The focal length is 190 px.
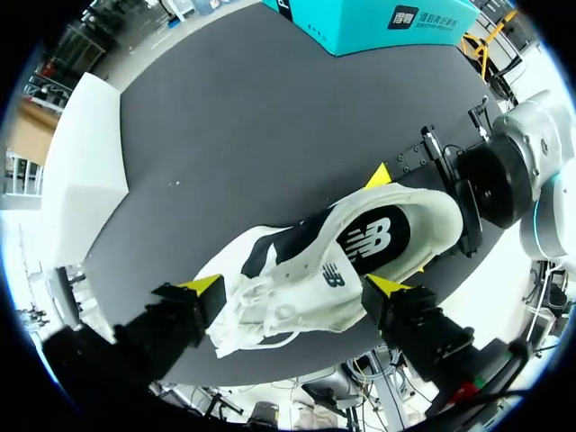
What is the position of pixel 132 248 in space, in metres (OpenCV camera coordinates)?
(-0.278, 0.064, 0.241)

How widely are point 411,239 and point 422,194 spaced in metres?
0.06

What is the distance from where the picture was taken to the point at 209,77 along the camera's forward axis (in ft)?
0.76

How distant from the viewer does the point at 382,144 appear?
209mm

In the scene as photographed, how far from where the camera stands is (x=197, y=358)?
0.23 metres

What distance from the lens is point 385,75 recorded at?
20.8 centimetres

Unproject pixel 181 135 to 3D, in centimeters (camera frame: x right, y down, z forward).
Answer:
(-16.5, -11.5, 23.3)

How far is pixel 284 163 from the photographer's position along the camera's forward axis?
21.9 cm

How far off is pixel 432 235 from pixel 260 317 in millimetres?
156

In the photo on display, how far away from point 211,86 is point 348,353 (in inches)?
17.68

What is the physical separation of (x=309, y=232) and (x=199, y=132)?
210 mm

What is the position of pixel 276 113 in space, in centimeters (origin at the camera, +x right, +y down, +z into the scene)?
(-1.9, -12.7, 22.0)

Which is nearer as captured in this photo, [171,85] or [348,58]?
[348,58]

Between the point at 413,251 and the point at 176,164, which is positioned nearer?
the point at 413,251

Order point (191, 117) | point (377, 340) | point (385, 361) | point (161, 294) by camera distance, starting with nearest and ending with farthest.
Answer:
point (161, 294)
point (377, 340)
point (191, 117)
point (385, 361)

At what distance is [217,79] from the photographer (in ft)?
0.75

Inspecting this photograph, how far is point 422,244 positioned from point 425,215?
0.085ft

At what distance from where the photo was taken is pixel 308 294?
0.13 metres

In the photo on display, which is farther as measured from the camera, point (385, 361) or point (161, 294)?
point (385, 361)

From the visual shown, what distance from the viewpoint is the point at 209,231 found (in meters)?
0.23

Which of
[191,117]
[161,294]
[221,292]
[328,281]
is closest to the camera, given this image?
[161,294]

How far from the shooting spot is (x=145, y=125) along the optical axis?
0.793 feet

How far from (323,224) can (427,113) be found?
246 mm
